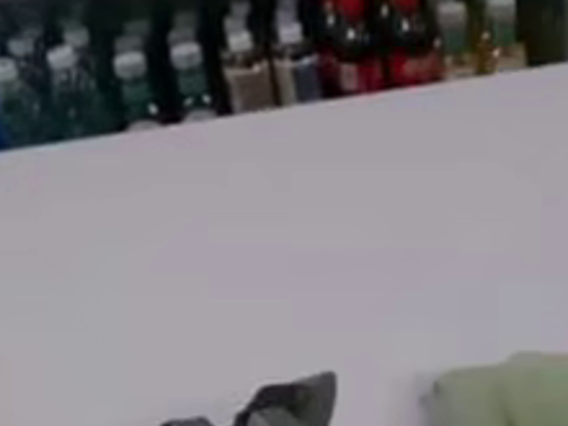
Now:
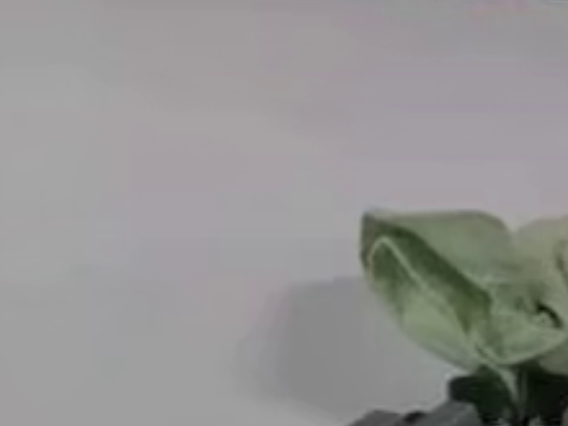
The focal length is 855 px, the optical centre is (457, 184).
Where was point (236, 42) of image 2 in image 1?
[84, 289]
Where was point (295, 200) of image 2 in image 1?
out of view
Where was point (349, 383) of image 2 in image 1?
out of view
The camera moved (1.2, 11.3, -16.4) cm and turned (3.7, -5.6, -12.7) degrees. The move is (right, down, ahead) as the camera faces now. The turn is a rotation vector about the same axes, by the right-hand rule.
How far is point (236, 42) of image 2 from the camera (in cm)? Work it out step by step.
Same point in image 1: (84, 289)
Lens distortion: small
Without the rotation = (84, 289) rotated by (-3.7, 5.6, 12.7) degrees = (158, 267)
Shift in y = 267 - 42 = 225 px
Pixels from centre = 267 - 184 = 83 px
Depth = (focal length * move down - pixels from centre * move ahead) / shift = (855 * 11.3 - 83 * (-16.4)) / 225 = (9661.5 - (-1361.2)) / 225 = 11022.7 / 225 = 49.0 cm
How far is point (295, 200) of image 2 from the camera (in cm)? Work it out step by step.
Same point in image 1: out of view, so can't triangulate
Depth ~ 34.5 cm
